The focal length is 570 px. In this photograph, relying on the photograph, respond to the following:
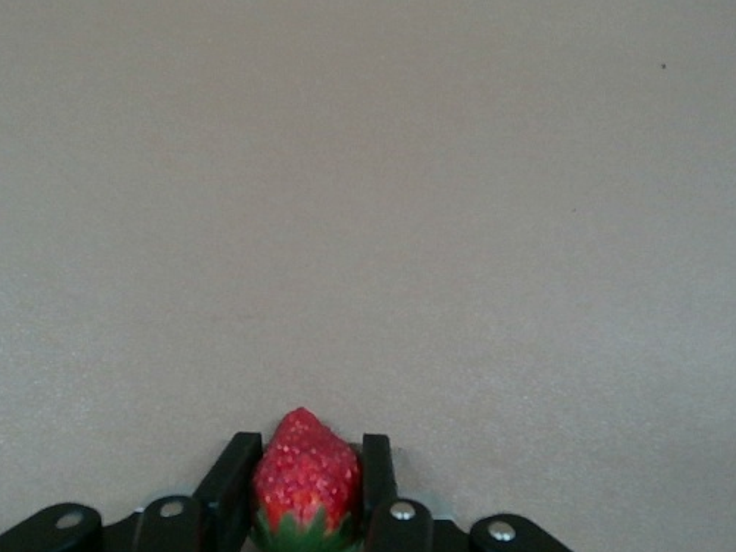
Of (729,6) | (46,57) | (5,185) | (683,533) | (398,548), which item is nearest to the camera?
(398,548)

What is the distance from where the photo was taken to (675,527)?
6.24 inches

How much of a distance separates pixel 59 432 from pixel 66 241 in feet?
0.192

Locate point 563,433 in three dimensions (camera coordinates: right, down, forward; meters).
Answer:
(0.056, 0.045, 0.165)

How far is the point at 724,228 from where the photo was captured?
19.7 centimetres

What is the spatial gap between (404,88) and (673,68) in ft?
0.348

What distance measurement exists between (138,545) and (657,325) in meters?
0.157

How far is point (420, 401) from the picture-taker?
165 mm

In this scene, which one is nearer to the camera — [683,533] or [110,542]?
[110,542]

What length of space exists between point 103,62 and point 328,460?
6.39 inches

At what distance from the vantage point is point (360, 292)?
176 millimetres

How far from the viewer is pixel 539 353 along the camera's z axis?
17.4 cm

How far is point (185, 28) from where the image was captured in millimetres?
209

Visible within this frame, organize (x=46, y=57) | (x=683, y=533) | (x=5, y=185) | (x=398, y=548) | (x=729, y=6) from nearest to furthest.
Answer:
(x=398, y=548)
(x=683, y=533)
(x=5, y=185)
(x=46, y=57)
(x=729, y=6)

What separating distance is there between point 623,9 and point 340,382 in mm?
190

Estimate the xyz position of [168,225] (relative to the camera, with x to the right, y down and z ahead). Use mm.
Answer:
(-64, -16, 179)

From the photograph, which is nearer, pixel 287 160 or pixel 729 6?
pixel 287 160

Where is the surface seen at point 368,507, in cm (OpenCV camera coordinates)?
(0.0, 5.0, 12.4)

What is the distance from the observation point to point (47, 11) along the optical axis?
20.7cm

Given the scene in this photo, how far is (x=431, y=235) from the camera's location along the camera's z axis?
0.609 feet

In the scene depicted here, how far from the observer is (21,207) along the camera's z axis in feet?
0.578

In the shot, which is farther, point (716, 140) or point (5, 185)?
point (716, 140)

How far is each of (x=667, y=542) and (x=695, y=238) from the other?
0.318ft
